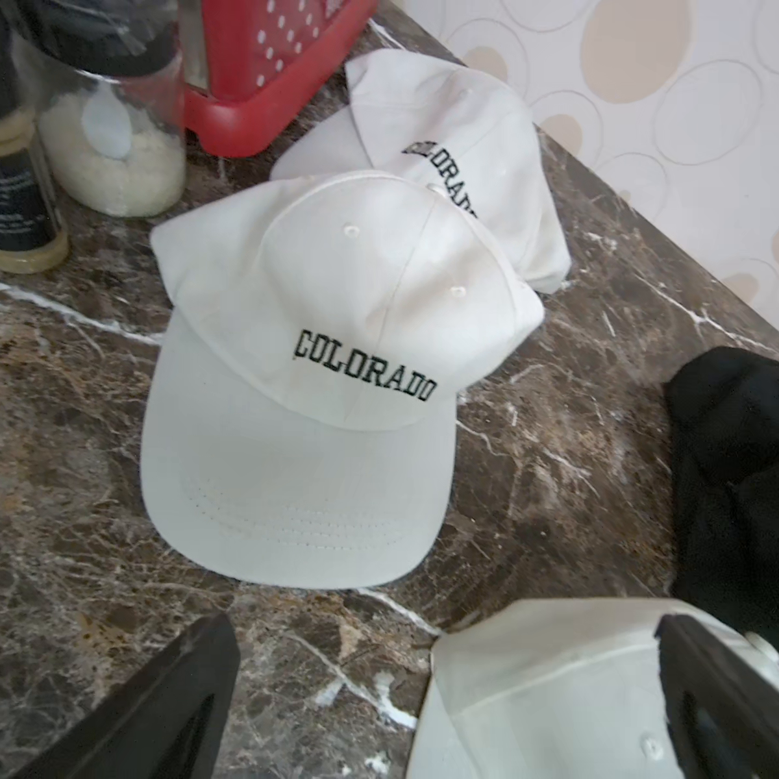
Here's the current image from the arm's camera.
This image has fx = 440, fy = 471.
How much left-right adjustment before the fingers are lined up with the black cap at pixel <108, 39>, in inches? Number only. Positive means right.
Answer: -5.1
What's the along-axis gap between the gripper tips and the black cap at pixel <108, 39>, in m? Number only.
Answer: 0.144
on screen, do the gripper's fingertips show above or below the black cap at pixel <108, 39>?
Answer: below
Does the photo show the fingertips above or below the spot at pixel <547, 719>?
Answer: above
